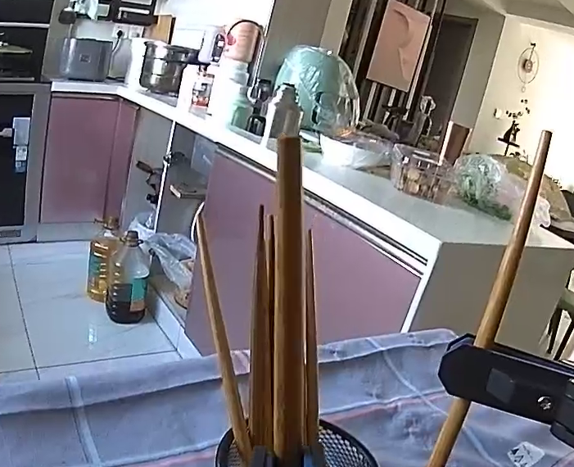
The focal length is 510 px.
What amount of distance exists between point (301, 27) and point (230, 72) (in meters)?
0.334

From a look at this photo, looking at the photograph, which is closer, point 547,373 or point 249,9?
point 547,373

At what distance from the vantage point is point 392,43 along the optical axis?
139.96 inches

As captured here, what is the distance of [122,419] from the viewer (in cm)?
34.9

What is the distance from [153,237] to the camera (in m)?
1.775

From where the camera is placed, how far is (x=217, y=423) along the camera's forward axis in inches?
14.62

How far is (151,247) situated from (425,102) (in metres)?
1.747

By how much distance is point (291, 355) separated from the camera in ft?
0.369

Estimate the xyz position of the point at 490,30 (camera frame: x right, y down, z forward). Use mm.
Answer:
(1815, -1929, 4102)

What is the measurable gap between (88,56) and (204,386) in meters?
2.189

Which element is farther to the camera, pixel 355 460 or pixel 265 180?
pixel 265 180

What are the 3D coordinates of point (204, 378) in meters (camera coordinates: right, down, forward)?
(-0.071, 0.121, 0.411)

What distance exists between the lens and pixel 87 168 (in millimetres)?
2239

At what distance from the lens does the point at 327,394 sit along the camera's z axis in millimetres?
439

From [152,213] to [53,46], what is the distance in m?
1.226

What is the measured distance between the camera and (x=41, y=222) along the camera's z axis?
2.206m

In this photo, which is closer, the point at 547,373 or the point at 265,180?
the point at 547,373

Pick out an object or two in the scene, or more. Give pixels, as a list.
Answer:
- single upright chopstick (290,327)
- mesh cup (354,458)
